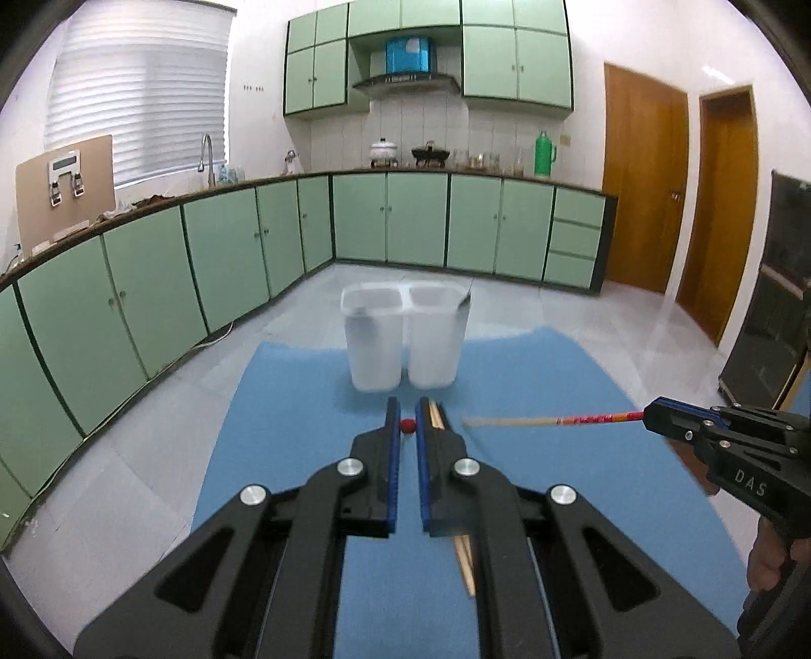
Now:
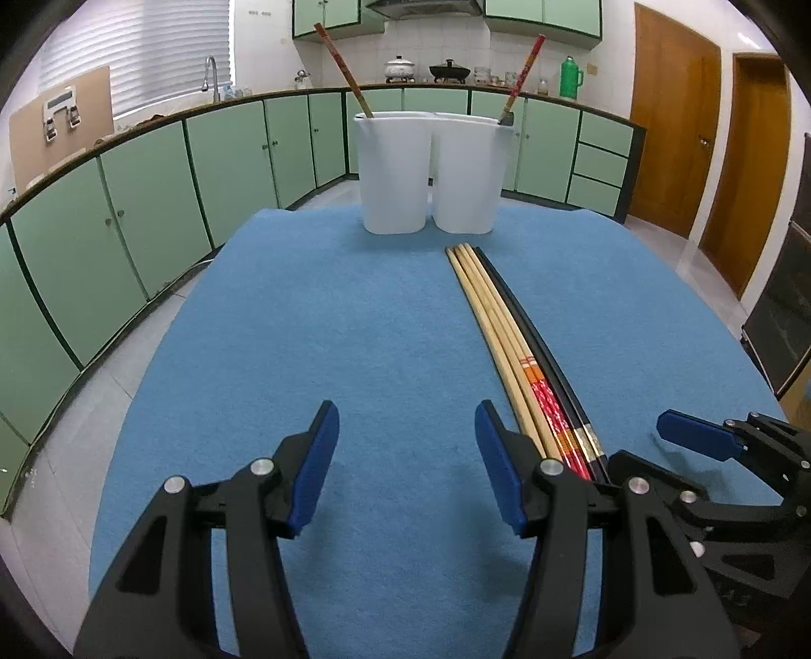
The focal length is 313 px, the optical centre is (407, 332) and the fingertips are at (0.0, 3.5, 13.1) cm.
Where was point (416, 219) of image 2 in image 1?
[393, 378]
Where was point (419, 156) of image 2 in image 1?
[392, 336]
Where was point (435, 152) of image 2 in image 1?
[408, 329]
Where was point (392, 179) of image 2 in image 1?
[372, 353]
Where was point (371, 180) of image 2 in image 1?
[358, 351]
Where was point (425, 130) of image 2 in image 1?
[400, 316]
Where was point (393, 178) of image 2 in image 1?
[372, 353]
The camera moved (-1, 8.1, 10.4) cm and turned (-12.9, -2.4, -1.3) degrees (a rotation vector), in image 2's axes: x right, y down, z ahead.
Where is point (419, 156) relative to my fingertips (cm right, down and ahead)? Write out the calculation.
In image 1: (392, 336)
Lens distortion: too large to triangulate
Estimated depth ≈ 25.1 cm
Right of the camera ≈ 1.0 cm
Down from the camera ≈ -15.9 cm
From the fingertips = (right, down, depth) - fingertips = (1.0, -15.9, 25.1) - (0.0, 3.5, 13.1) = (1.0, -19.4, 12.0) cm
Is that point where the fingertips would close? no
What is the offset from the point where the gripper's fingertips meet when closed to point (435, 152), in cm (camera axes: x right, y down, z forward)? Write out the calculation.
In image 1: (408, 329)
Lens distortion: too large to triangulate
Estimated depth ≈ 25.0 cm
Right of the camera ≈ 2.5 cm
Down from the camera ≈ -16.3 cm
From the fingertips = (right, down, depth) - fingertips = (2.5, -16.3, 25.0) - (0.0, 3.5, 13.1) = (2.5, -19.8, 11.9) cm
Is that point where the fingertips would close? no
